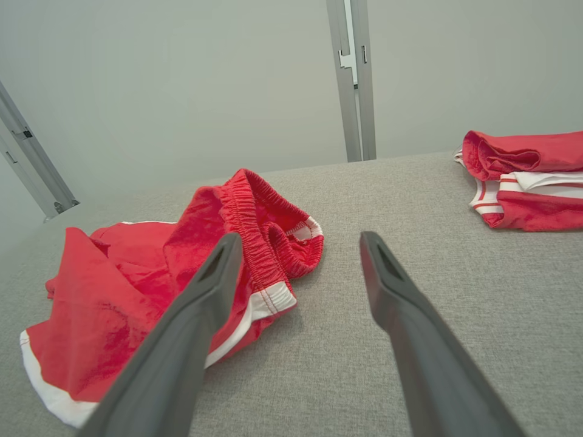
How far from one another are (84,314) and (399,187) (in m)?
0.337

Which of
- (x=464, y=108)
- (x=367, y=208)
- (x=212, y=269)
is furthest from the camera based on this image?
(x=464, y=108)

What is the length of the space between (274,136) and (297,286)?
591mm

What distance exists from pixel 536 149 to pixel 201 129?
2.433 ft

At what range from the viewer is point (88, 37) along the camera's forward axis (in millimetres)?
733

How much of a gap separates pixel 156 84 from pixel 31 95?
43.1cm

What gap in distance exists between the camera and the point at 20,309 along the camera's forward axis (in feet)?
1.084

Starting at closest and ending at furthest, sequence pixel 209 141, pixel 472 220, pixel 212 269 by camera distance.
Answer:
1. pixel 212 269
2. pixel 472 220
3. pixel 209 141

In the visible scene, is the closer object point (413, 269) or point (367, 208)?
point (413, 269)

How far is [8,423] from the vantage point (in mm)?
228

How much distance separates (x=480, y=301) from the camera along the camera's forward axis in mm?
213

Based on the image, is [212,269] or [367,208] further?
[367,208]

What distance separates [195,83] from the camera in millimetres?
748

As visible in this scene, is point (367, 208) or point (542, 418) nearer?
point (542, 418)

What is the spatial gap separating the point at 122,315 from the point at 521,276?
29.6cm

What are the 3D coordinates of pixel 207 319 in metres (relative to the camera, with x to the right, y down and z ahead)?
(-0.022, 0.027, 0.079)

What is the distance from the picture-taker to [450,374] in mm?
61

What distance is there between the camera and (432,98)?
2.168 feet

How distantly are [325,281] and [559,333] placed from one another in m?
0.159

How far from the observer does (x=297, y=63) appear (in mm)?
677

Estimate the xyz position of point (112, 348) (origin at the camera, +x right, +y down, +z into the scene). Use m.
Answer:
(-0.131, 0.096, 0.219)

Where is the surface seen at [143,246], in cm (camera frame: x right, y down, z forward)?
(-16.6, 3.1, 33.8)

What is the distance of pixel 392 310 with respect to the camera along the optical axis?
0.081 metres
